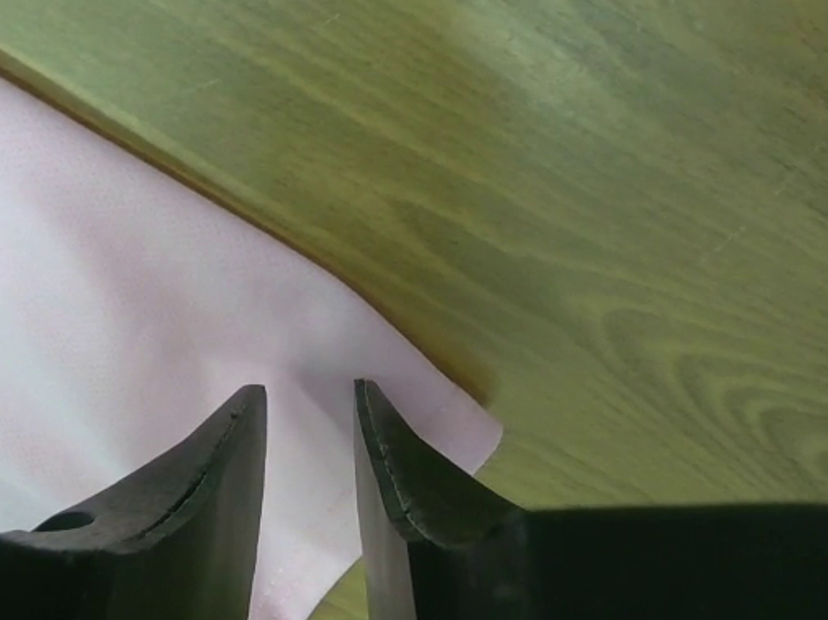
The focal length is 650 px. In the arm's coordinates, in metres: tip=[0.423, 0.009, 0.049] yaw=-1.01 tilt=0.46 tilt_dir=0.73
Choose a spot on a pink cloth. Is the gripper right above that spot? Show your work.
Pink cloth: pixel (30, 311)
Going straight down, the gripper lands at: (315, 359)
Error right in the image ~ -0.074 m
Error up in the image ~ 0.011 m
Image right, in the arm's axes = (cos(yaw), sin(yaw)) = (cos(-1.01), sin(-1.01)) = (0.532, -0.847)
Image up, in the arm's axes = (-sin(yaw), cos(yaw)) = (0.847, 0.532)
Move = error right * image right + error up * image up = -0.074 * (0.532, -0.847) + 0.011 * (0.847, 0.532) = (-0.030, 0.069) m
Target = tip + move = (0.423, 0.009) + (-0.030, 0.069) = (0.393, 0.078) m
Distance to move = sqrt((-0.030)**2 + 0.069**2) = 0.075 m
Lined up (within 0.02 m)? 0.075 >= 0.02, so no
